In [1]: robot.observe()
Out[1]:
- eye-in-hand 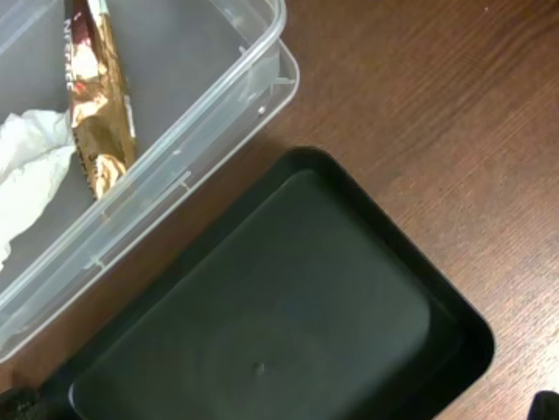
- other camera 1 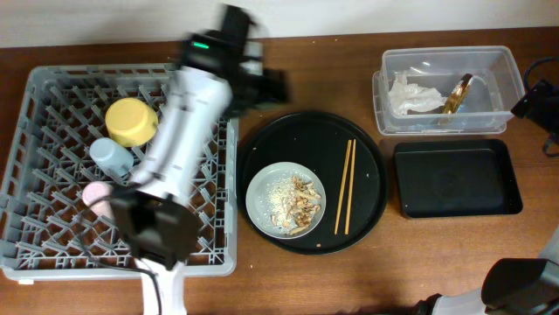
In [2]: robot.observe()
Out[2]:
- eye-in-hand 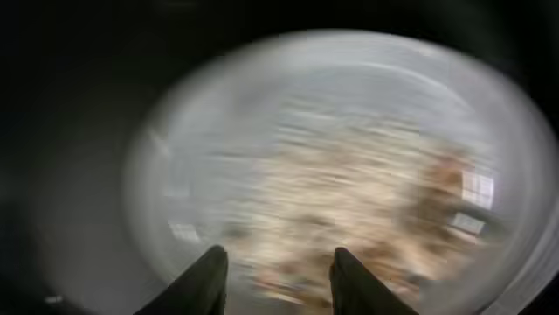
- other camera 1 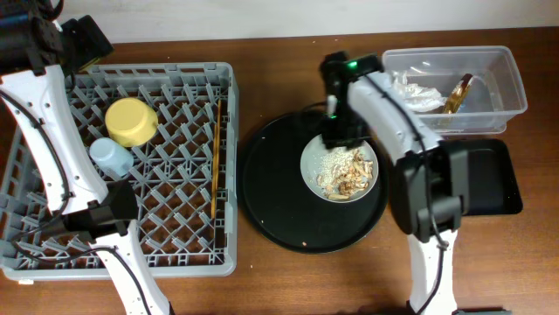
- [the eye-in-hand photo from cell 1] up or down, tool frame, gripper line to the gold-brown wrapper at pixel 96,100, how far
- Moving 12 mm up aligns it.
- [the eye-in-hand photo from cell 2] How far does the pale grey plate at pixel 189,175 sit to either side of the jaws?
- Roughly 48 mm left.
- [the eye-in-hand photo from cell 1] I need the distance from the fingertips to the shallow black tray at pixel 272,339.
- 271 mm away.
